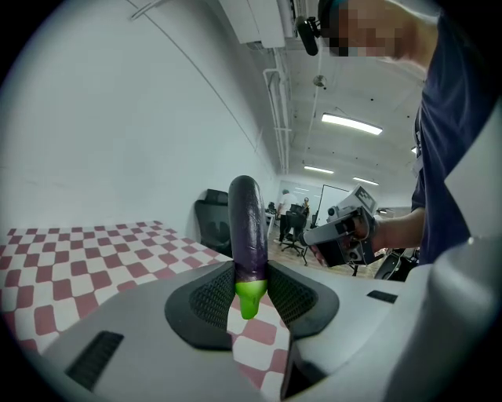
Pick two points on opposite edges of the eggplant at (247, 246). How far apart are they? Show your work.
True size: about 2.9 cm
Edge pixels: (232, 248), (267, 245)
Size in the image = sqrt((267 - 232)^2 + (248 - 245)^2) = 35 px
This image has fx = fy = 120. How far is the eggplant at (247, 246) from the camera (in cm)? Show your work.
Depth = focal length * true size / size in the image = 120 * 2.9 / 35 = 9.9 cm
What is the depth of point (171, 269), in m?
0.367
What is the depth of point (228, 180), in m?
1.727
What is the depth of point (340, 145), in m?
3.348
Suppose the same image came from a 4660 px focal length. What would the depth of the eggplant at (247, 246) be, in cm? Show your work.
Depth = focal length * true size / size in the image = 4660 * 2.9 / 35 = 386.1 cm
